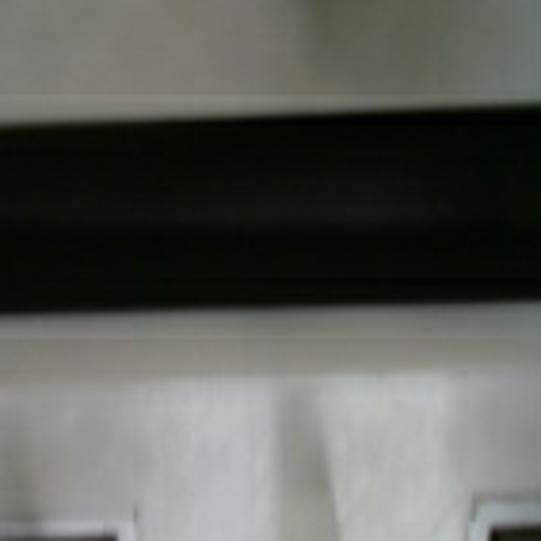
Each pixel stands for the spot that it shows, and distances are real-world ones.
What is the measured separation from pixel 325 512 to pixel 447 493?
0.72 inches

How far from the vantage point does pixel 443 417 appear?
85 millimetres

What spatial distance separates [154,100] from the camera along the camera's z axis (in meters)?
0.074

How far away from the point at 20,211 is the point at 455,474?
66mm

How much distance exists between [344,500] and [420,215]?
0.027 m

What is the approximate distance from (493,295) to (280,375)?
3.7 centimetres

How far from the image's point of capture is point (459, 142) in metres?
0.091

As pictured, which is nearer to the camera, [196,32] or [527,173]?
[196,32]

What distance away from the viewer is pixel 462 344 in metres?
0.087

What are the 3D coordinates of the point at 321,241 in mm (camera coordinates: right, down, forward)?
(8, -2, 93)

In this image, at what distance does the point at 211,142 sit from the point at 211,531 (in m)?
0.032

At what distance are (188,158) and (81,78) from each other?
1.9cm

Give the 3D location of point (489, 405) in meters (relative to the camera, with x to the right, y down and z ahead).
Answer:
(0.031, 0.011, 0.085)

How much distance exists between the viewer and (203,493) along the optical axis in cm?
8.6

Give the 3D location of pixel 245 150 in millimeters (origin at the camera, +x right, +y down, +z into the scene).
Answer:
(-4, -10, 89)

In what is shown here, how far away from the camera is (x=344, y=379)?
83 millimetres

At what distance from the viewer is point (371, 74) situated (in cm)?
7.5

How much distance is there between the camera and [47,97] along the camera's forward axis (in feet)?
0.240

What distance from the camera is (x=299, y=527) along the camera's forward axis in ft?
0.270

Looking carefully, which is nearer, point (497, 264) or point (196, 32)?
point (196, 32)
